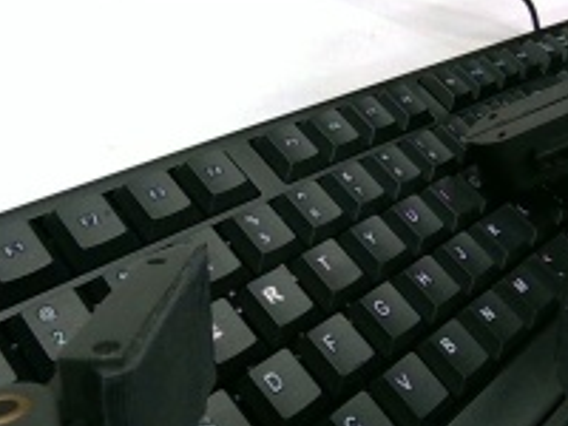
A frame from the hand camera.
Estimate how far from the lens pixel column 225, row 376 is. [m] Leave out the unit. 0.143
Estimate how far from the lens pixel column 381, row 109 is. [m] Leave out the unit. 0.217
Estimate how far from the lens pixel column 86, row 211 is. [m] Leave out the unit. 0.156
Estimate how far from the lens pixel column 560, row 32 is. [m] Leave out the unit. 0.307
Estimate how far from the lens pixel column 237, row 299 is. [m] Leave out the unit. 0.156
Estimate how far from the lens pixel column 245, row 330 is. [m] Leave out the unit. 0.147
